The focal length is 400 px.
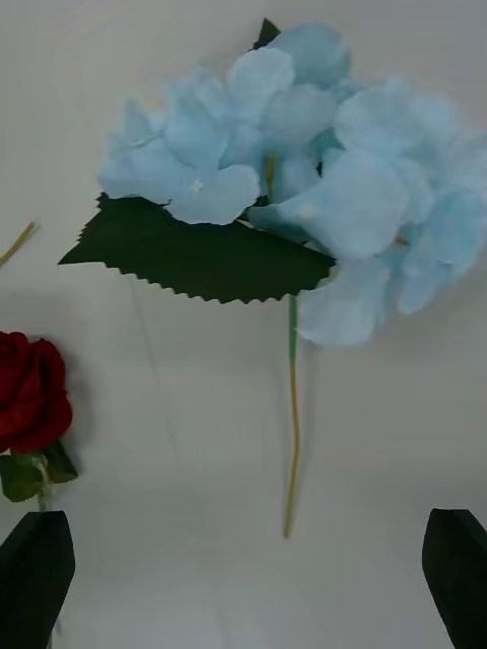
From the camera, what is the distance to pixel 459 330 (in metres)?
0.21

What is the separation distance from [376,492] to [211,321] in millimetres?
150

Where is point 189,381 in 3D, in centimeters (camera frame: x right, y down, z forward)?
(-3.4, 3.8, 27.3)

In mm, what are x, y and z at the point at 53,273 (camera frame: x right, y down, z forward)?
(-135, -38, 289)

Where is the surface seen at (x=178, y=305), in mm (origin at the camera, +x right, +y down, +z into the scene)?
(-40, -13, 264)

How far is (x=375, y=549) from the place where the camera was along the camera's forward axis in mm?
258

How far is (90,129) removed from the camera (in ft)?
0.84

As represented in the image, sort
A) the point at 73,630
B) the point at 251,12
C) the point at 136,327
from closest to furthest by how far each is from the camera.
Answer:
1. the point at 251,12
2. the point at 136,327
3. the point at 73,630

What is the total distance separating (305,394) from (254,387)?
34 mm

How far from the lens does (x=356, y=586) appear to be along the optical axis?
0.880 ft

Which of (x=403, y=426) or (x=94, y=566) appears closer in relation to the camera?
(x=403, y=426)

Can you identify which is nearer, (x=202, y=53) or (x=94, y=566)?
(x=202, y=53)

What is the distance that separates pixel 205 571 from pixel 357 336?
0.830ft

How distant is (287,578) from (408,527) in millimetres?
97

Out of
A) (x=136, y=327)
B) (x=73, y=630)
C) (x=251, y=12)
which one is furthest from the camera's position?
(x=73, y=630)

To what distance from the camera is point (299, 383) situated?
249mm

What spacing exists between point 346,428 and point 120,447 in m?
0.17

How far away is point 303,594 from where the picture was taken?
28.3cm

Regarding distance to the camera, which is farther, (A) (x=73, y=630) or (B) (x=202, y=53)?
(A) (x=73, y=630)

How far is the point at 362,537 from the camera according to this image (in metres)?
0.26

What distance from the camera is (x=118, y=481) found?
0.31m

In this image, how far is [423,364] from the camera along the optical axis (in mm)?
224

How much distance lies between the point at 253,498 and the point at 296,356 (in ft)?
0.36
